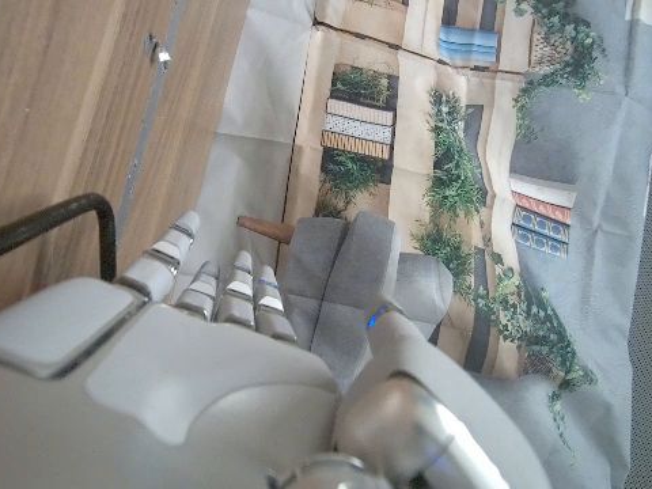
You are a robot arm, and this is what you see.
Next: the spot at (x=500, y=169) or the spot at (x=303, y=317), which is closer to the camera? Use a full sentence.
Measured from the camera, the closer of the spot at (x=500, y=169) and the spot at (x=303, y=317) is the spot at (x=303, y=317).
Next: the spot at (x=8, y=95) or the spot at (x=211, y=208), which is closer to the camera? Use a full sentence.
Measured from the camera, the closer of the spot at (x=8, y=95) and the spot at (x=211, y=208) is the spot at (x=8, y=95).
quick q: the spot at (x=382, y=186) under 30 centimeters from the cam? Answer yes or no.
No
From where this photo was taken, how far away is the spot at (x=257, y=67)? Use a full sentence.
In camera coordinates, the spot at (x=257, y=67) has a depth of 52.8 centimeters.
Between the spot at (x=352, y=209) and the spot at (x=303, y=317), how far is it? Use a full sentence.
The actual distance between the spot at (x=303, y=317) and the spot at (x=352, y=209) is close to 18.9 centimeters.
